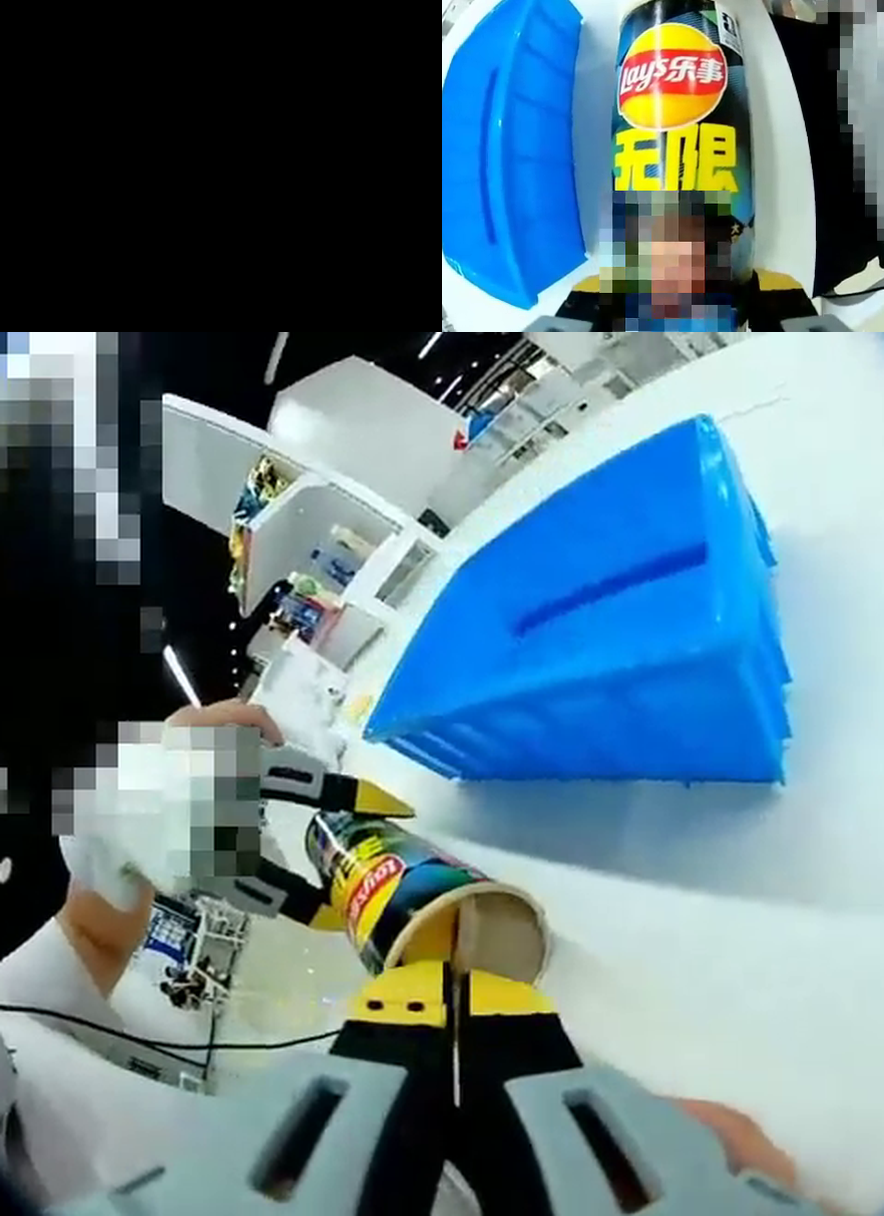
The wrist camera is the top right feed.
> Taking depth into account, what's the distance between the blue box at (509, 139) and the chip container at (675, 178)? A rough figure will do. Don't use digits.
Eight centimetres.
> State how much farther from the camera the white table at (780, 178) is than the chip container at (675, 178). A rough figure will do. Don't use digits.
Five centimetres.
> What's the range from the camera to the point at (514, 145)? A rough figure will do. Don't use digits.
Eight centimetres.
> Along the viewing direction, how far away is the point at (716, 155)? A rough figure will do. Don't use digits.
Seven centimetres.
